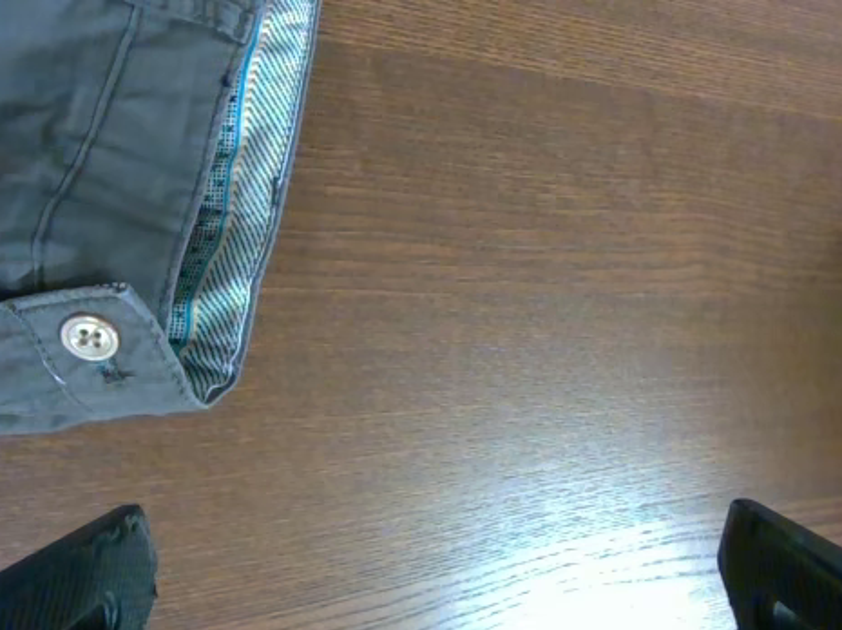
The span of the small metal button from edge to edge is 0.016m.
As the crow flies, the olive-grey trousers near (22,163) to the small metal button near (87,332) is 0.056m.
